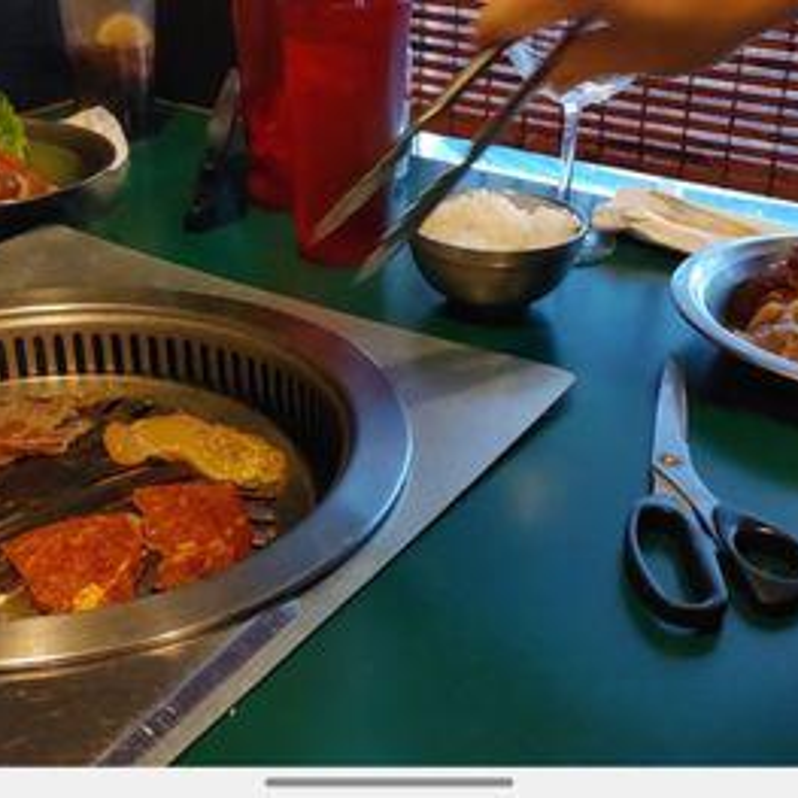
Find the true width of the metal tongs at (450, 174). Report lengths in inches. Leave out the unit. 1.5
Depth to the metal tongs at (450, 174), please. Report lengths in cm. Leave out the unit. 75.0
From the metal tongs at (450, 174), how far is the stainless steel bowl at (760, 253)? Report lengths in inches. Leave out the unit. 9.9
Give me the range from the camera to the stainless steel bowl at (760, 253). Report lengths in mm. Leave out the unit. 917
